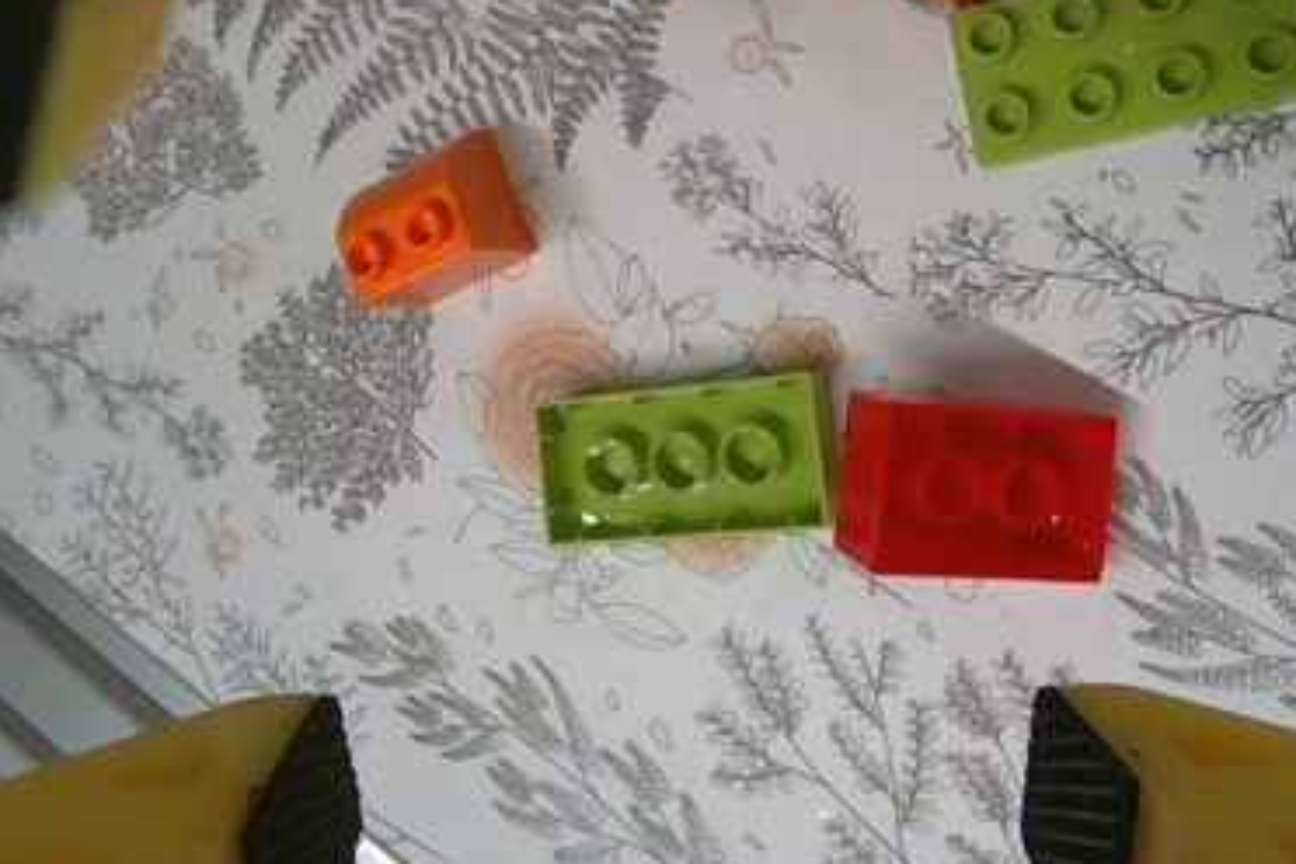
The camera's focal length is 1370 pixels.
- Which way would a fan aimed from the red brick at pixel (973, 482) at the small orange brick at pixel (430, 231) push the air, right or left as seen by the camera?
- Left
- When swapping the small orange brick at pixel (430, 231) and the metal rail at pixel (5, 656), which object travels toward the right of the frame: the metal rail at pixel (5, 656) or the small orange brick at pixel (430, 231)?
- The metal rail
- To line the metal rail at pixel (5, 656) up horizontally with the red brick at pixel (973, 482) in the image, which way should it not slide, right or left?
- Left
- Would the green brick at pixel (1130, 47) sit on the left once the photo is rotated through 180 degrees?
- Yes
